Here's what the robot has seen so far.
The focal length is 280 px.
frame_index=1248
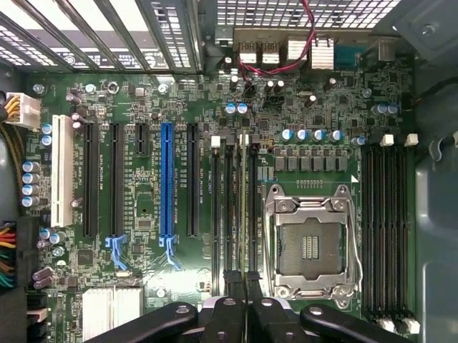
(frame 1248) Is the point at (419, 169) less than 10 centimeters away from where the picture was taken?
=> no
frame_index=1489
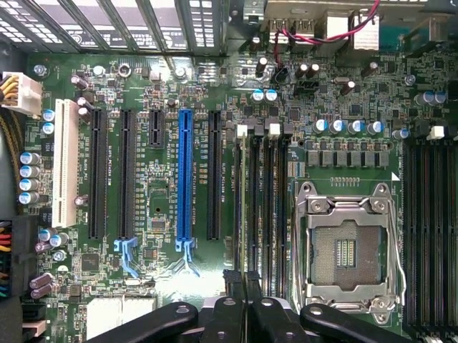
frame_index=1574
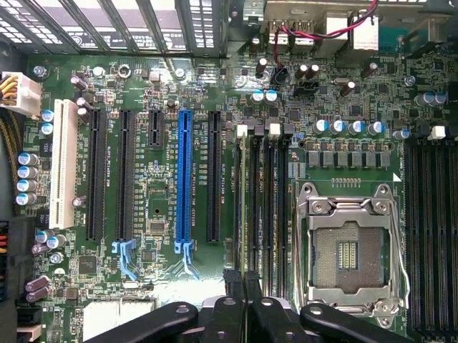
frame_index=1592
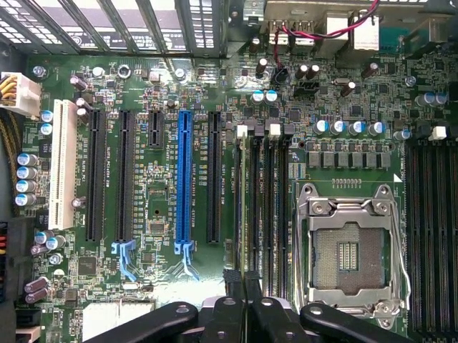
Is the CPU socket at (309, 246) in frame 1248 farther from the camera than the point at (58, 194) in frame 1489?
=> yes
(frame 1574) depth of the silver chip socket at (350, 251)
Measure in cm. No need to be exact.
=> 20 centimeters
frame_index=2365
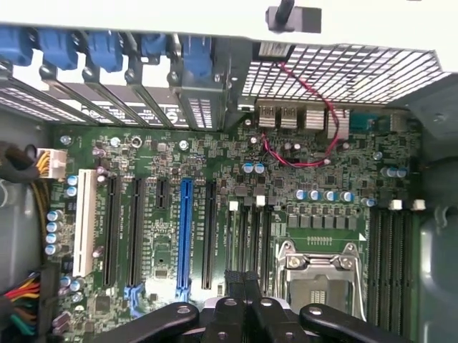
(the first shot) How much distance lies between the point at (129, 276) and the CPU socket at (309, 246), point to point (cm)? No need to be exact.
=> 15 centimeters
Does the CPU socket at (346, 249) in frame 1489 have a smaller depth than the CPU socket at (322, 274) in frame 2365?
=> yes
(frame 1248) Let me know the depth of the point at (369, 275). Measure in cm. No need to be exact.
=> 23 centimeters
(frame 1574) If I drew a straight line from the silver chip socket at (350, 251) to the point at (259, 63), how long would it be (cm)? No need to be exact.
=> 15 centimeters
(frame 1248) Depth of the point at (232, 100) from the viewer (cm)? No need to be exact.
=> 23 centimeters
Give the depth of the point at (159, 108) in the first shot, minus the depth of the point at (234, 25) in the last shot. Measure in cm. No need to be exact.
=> 13 centimeters
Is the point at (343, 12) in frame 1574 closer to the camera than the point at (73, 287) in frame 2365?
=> yes
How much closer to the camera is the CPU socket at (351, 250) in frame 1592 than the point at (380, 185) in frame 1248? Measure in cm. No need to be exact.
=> 3 centimeters
